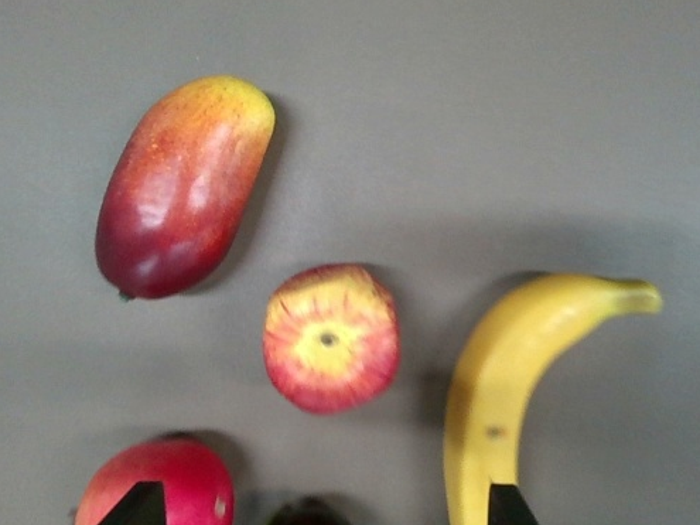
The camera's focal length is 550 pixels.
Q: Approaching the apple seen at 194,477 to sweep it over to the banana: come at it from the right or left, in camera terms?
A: left
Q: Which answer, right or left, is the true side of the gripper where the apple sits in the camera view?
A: left
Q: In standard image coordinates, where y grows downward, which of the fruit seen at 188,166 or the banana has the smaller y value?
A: the fruit
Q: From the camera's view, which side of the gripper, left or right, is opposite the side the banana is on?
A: left
